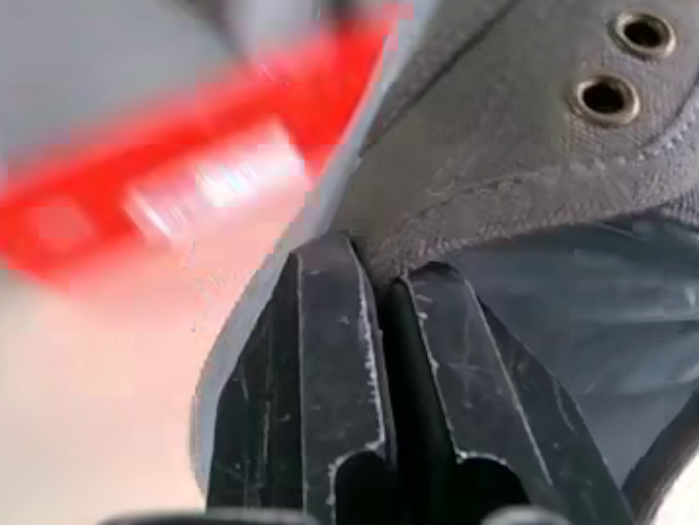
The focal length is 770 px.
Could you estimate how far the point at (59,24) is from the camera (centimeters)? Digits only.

30.8

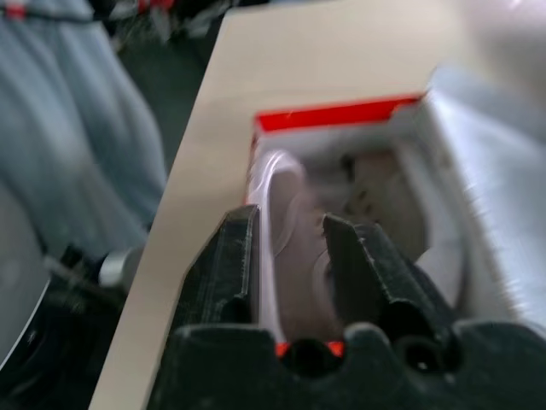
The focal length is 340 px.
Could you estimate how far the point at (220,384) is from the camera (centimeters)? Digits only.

5.1

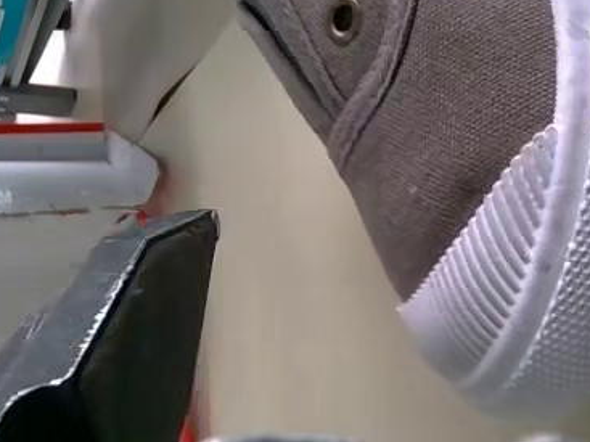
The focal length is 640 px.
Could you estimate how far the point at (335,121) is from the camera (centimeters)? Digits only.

12.7

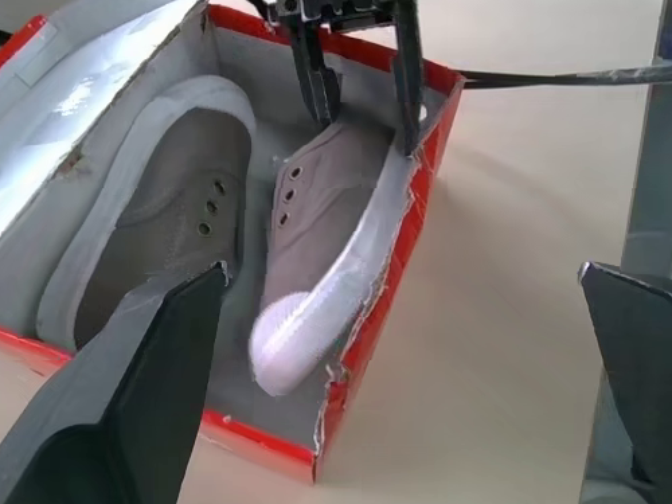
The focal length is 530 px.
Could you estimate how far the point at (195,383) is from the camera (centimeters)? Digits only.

8.7

